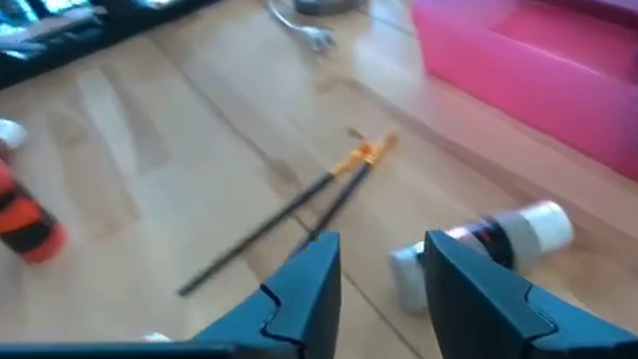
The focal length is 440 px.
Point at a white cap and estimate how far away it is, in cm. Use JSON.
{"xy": [545, 215], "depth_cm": 24.3}
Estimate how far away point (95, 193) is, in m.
0.35
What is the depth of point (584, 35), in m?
0.41
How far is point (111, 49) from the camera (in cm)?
54.6
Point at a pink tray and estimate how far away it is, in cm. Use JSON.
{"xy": [530, 22], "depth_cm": 44.3}
